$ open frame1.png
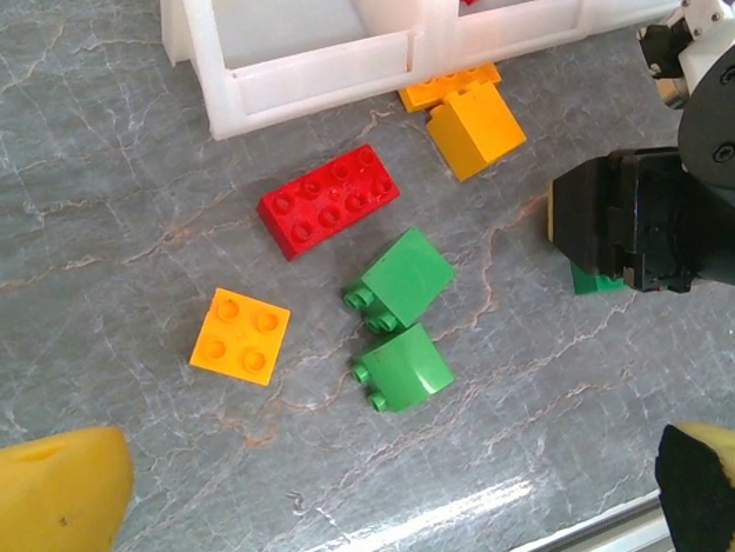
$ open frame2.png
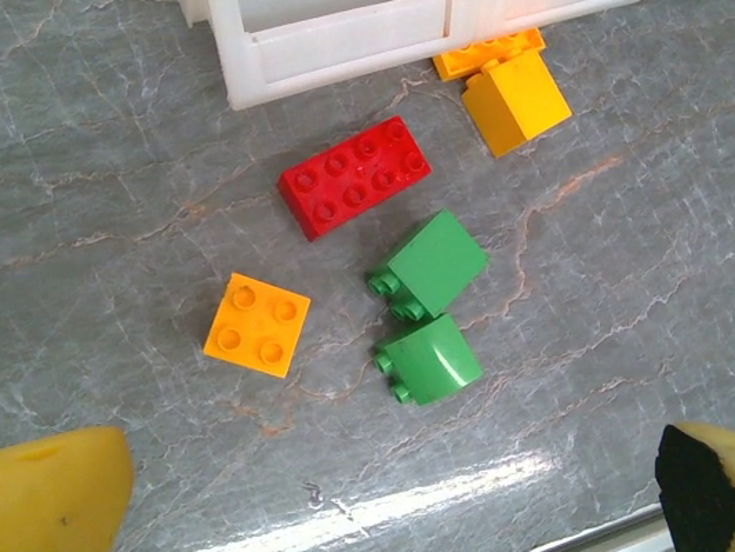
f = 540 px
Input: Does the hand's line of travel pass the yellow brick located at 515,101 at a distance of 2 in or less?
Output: No
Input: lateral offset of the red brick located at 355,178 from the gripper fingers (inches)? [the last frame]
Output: Left by 0.6 in
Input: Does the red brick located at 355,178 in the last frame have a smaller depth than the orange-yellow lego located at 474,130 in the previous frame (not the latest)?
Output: Yes
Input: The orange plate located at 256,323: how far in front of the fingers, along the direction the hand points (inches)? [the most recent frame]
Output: Around 3.9 in
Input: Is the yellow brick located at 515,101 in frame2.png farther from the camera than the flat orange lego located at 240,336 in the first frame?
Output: Yes
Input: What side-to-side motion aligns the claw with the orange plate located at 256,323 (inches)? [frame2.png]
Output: Left by 1.9 in
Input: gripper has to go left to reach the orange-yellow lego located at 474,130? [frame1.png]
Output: No
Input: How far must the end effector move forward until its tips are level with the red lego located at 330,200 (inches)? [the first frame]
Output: Around 7.0 in
